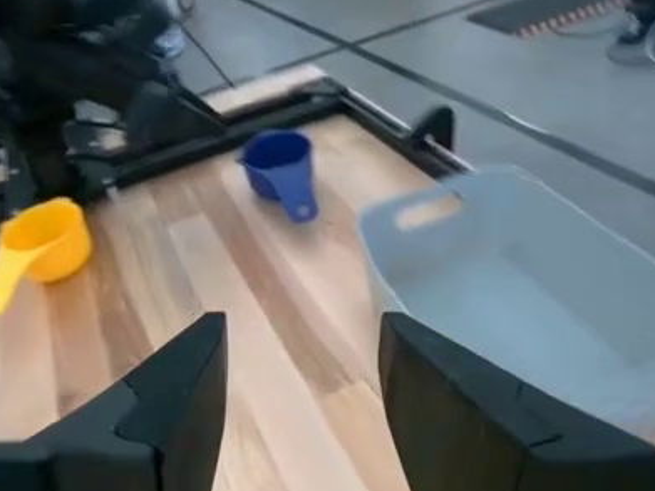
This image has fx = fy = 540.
Question: Quick one: depth of pixel x=406, y=96 (centimetres)? Return JSON.
Answer: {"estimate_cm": 277.9}

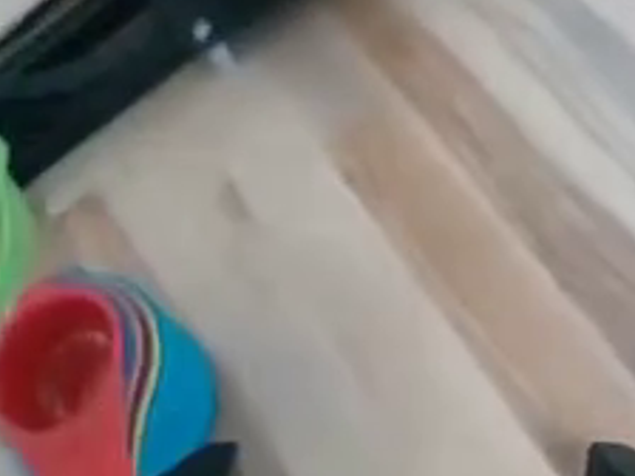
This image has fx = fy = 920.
Question: Quick one: depth of pixel x=554, y=148 (centimetres)? Return JSON.
Answer: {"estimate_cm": 38.6}

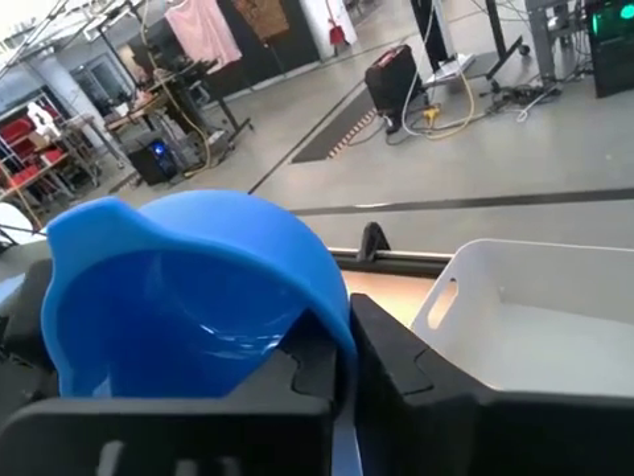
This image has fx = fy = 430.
Question: Quick one: depth of pixel x=484, y=90 (centimetres)? Return JSON.
Answer: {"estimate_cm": 314.1}

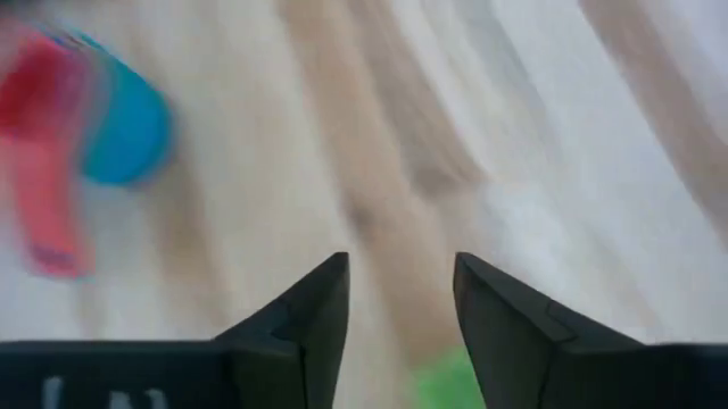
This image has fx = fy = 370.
Question: Quick one: depth of pixel x=567, y=173 (centimetres)? Return JSON.
Answer: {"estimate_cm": 19.8}

